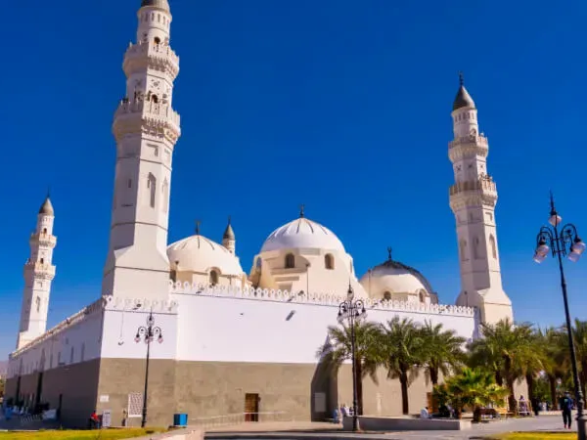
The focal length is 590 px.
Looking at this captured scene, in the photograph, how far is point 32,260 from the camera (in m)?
50.3

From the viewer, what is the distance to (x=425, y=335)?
32.4m

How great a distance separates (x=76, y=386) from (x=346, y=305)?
1385 centimetres

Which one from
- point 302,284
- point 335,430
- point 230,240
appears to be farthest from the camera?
point 230,240

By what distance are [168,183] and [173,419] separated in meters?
11.4

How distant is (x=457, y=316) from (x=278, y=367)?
13.3 metres

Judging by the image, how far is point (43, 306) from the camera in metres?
50.4

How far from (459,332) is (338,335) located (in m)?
9.63

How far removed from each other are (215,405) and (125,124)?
47.4 ft

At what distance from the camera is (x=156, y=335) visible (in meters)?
26.2

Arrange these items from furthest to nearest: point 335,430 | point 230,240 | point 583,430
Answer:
point 230,240, point 335,430, point 583,430

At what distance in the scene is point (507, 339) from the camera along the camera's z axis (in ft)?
104

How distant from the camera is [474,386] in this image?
23.6 metres

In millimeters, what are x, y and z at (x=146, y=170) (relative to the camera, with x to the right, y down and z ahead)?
(-7244, -2429, 28749)

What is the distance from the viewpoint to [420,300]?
4137cm

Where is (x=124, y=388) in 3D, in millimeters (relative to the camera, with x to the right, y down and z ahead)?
(-7253, 7253, 25108)

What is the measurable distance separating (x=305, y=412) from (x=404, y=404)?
5457 mm

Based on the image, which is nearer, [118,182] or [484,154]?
[118,182]

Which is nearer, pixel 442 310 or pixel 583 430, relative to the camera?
pixel 583 430

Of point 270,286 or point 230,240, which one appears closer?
point 270,286

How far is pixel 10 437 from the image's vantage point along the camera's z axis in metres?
14.5

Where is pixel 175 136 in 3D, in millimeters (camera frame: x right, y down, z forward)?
(-6175, -4379, 30615)

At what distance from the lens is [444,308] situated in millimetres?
36940
